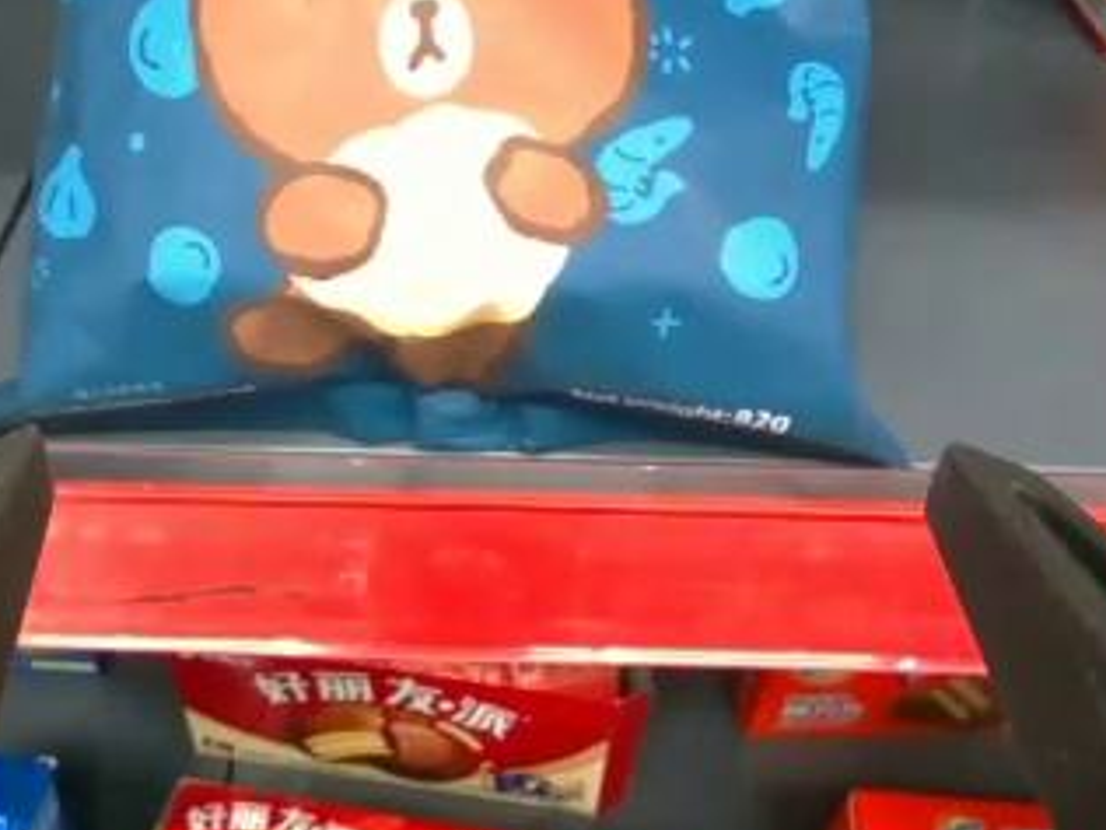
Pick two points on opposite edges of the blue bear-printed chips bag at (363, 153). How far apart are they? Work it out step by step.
Physical size ≈ 16.7 cm
Endpoints: (45, 144), (856, 169)
Size in pixels = √((856 - 45)² + (169 - 144)²) = 811 px
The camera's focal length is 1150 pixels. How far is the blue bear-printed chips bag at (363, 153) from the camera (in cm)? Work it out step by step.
Distance = focal length · physical size / size in pixels = 1150 · 16.7 / 811 = 23.7 cm
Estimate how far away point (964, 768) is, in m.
0.66
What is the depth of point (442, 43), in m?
0.22
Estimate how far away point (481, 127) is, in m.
0.22
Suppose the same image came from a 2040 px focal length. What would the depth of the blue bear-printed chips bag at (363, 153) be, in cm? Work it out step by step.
Distance = focal length · physical size / size in pixels = 2040 · 16.7 / 811 = 42.0 cm
